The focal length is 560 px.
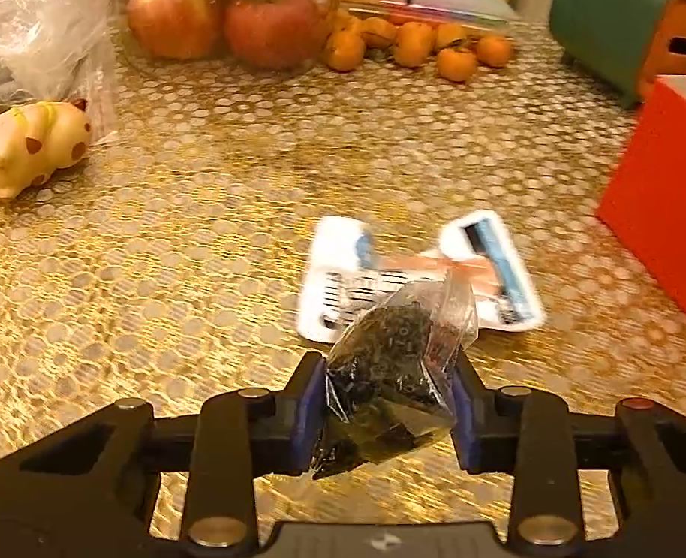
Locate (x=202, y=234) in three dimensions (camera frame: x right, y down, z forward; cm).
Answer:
(-7.6, -2.3, 29.8)

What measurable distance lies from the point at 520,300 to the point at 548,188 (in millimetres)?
139

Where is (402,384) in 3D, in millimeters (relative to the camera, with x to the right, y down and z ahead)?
(14, 25, 129)

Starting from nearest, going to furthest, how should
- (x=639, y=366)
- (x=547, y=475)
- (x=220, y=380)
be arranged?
(x=547, y=475) < (x=220, y=380) < (x=639, y=366)

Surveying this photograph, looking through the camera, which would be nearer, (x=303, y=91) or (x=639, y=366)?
(x=639, y=366)

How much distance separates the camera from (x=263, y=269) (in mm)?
286

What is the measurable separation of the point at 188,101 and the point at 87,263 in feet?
0.57

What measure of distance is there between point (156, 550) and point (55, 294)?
0.23 metres

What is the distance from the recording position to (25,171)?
28.0cm

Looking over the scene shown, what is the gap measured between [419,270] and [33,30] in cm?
28.7

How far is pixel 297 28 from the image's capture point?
16.09 inches

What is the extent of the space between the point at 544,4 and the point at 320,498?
5.642 feet

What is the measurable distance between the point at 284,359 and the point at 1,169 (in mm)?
190

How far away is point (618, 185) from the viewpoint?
0.33 m

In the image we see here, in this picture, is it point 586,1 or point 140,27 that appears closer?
point 140,27

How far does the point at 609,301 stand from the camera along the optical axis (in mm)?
300

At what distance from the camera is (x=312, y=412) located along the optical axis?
0.12 metres

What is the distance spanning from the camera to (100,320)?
0.25 metres

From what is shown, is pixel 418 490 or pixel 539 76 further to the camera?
pixel 539 76

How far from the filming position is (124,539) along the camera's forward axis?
0.06 metres

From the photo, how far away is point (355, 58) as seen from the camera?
1.463 feet

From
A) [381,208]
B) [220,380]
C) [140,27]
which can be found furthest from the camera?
[140,27]

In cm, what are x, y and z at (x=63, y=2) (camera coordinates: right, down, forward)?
(-20.6, -19.2, 33.3)
